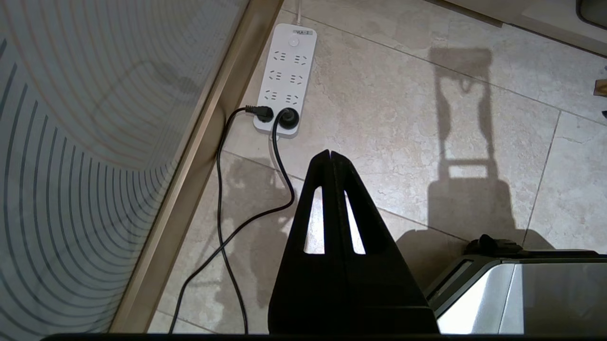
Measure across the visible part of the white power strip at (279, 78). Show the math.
True size ≈ 8.7 cm
Edge pixels: (263, 75), (306, 85)
Apparent size = √((306 - 263)² + (85 - 75)²) = 44 px
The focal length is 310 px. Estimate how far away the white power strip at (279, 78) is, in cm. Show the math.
Depth = focal length · true size / apparent size = 310 · 8.7 / 44 = 61.3 cm
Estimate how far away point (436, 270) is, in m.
0.597
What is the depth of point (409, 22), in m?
0.653
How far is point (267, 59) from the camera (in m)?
0.607
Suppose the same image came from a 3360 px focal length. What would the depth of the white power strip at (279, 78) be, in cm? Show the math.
Depth = focal length · true size / apparent size = 3360 · 8.7 / 44 = 664.4 cm
